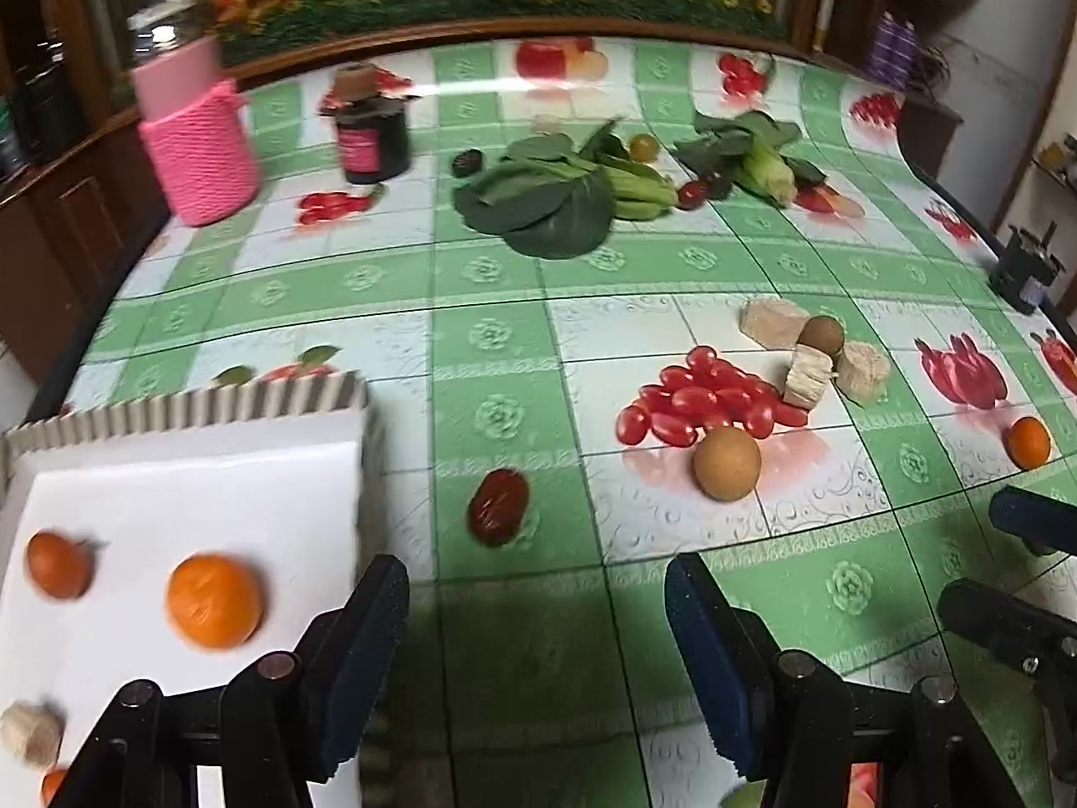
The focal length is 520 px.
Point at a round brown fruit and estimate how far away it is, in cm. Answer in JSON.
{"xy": [726, 464], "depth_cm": 17.7}
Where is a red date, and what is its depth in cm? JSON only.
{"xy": [499, 505], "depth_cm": 17.6}
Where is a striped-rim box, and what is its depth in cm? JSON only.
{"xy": [185, 405], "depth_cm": 17.4}
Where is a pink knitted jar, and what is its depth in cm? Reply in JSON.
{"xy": [202, 150], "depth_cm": 27.1}
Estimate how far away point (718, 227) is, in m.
0.31
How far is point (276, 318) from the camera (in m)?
0.25
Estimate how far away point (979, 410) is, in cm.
22.4
